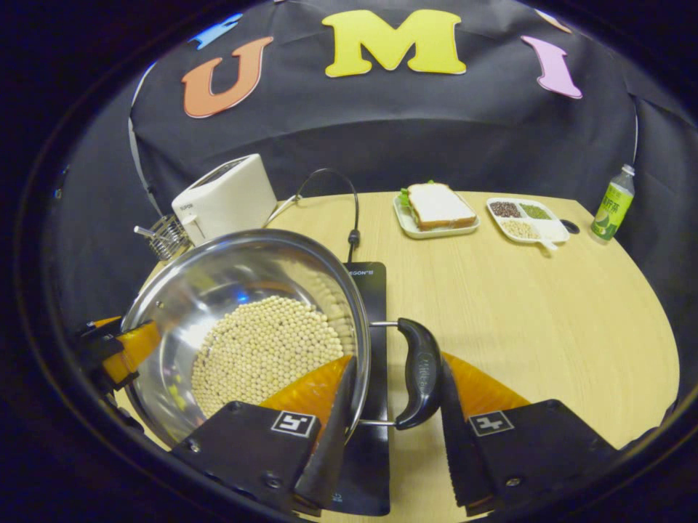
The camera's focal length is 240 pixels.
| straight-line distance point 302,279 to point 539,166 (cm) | 76.7 |
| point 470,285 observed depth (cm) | 29.6 |
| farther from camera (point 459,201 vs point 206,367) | point 459,201 |
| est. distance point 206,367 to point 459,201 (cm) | 48.5 |
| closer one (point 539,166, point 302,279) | point 302,279 |
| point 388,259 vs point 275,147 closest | point 388,259 |
